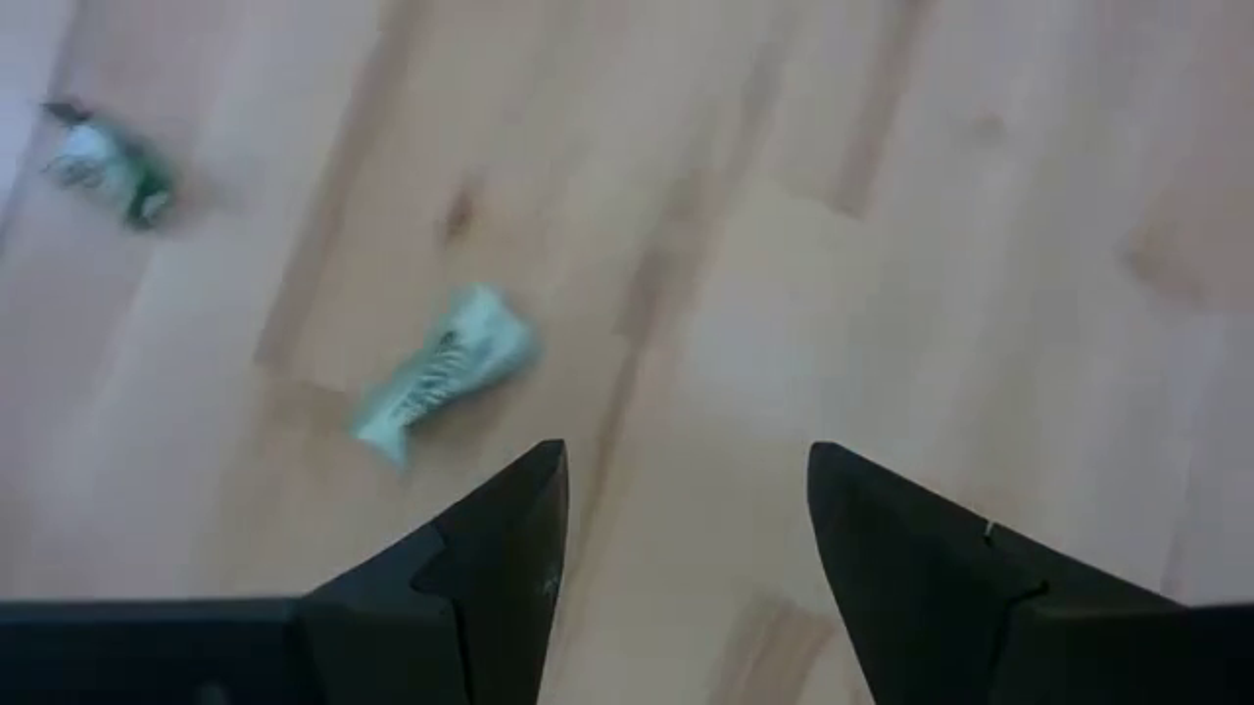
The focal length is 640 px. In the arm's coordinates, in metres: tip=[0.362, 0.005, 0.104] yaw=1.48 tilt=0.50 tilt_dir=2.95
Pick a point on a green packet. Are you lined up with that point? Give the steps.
Green packet: at (106, 165)
Where the gripper would land: (645, 460)
Gap right in the image ≈ -0.189 m
Gap up in the image ≈ 0.103 m
Image right, in the arm's axes = (cos(yaw), sin(yaw)) = (cos(1.48), sin(1.48)) = (0.091, 0.996)
Image up, in the arm's axes = (-sin(yaw), cos(yaw)) = (-0.996, 0.091)
Move = gap right × image right + gap up × image up = -0.189 × (0.091, 0.996) + 0.103 × (-0.996, 0.091) = (-0.120, -0.179) m
New position = tip + move = (0.362, 0.005) + (-0.120, -0.179) = (0.242, -0.174) m
Distance to move = √((-0.120)² + (-0.179)²) = 0.216 m
Lined up (within 0.02 m)? 0.216 ≥ 0.02, so no
